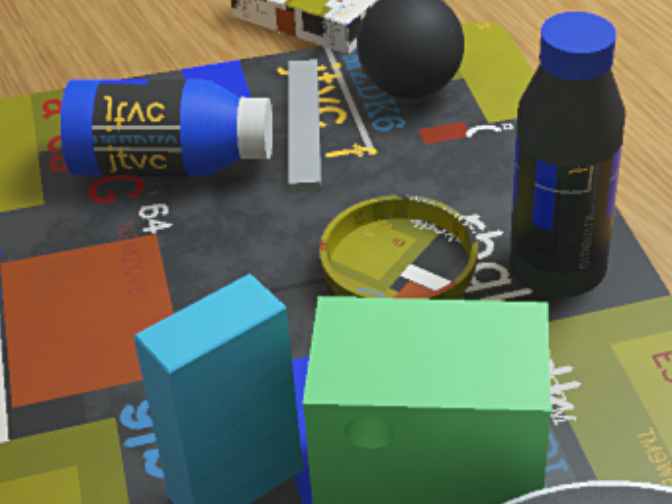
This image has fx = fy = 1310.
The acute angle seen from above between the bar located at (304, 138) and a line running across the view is 88 degrees.
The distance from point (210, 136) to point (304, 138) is 2 inches.
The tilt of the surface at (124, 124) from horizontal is 49 degrees.
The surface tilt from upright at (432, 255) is 90 degrees.
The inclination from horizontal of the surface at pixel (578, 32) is 0 degrees.
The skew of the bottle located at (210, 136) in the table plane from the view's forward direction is 84 degrees.
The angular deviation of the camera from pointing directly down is 48 degrees.
